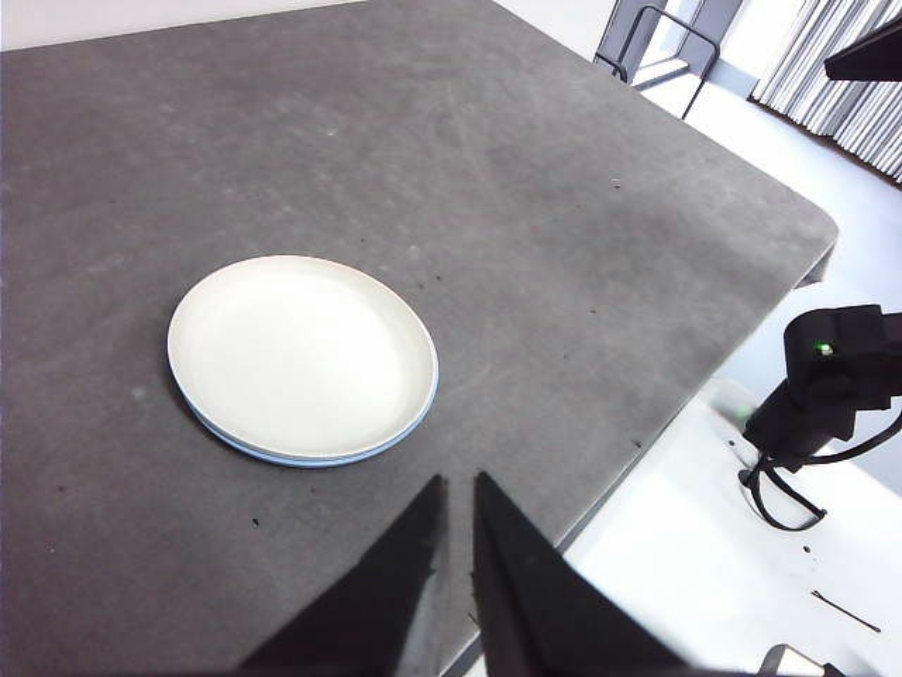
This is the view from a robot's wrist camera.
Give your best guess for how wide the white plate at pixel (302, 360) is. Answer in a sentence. Side to side, the width of the white plate at pixel (302, 360) is about 0.207 meters.
